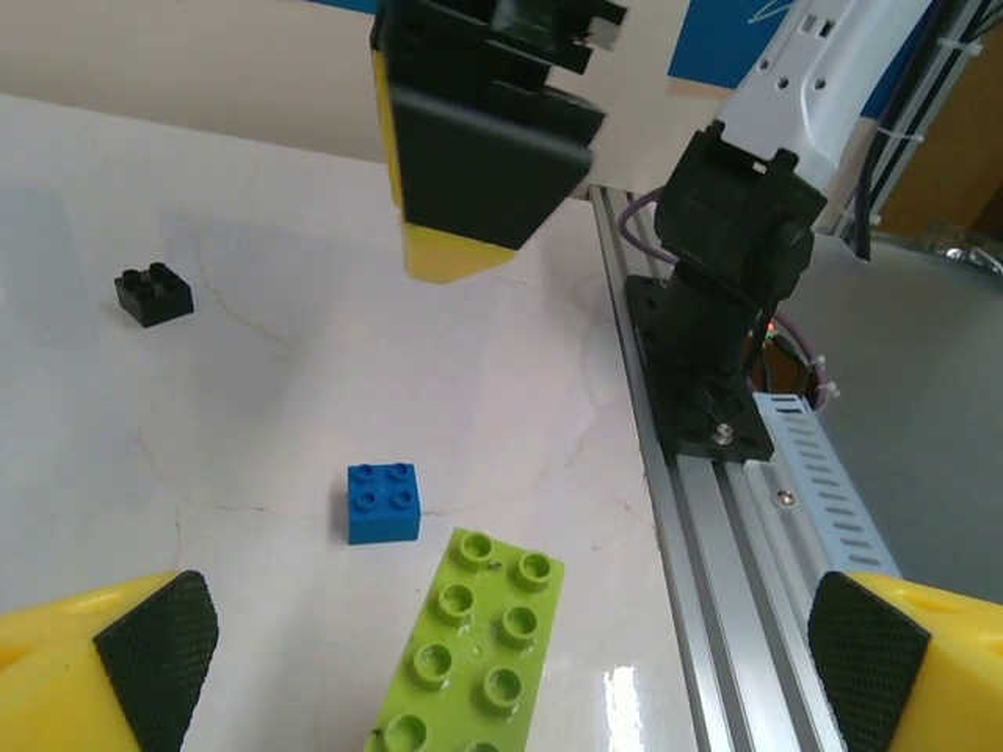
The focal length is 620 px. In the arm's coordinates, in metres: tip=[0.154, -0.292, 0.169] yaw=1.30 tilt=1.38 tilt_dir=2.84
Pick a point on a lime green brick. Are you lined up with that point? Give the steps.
Lime green brick: at (461, 696)
Spot straight below the gripper: (474, 743)
Gap right in the picture ≈ -0.004 m
Gap up in the picture ≈ 0.009 m
Picture right, in the arm's axes = (cos(yaw), sin(yaw)) = (cos(1.30), sin(1.30)) = (0.267, 0.964)
Picture up, in the arm's axes = (-sin(yaw), cos(yaw)) = (-0.964, 0.267)
Move = gap right × picture right + gap up × picture up = -0.004 × (0.267, 0.964) + 0.009 × (-0.964, 0.267) = (-0.010, -0.001) m
Target = tip + move = (0.154, -0.292) + (-0.010, -0.001) = (0.144, -0.293) m
Length of the move = √((-0.010)² + (-0.001)²) = 0.010 m
Lined up (within 0.02 m)? 0.010 < 0.02, so yes
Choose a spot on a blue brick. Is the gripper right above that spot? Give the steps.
Blue brick: at (384, 505)
Spot straight below the gripper: (474, 743)
Gap right in the picture ≈ -0.036 m
Gap up in the picture ≈ 0.131 m
Picture right, in the arm's axes = (cos(yaw), sin(yaw)) = (cos(1.30), sin(1.30)) = (0.267, 0.964)
Picture up, in the arm's axes = (-sin(yaw), cos(yaw)) = (-0.964, 0.267)
Move = gap right × picture right + gap up × picture up = -0.036 × (0.267, 0.964) + 0.131 × (-0.964, 0.267) = (-0.136, 0.000) m
Target = tip + move = (0.154, -0.292) + (-0.136, 0.000) = (0.018, -0.292) m
Length of the move = √((-0.136)² + 0.000²) = 0.136 m
Lined up (within 0.02 m)? 0.136 ≥ 0.02, so no
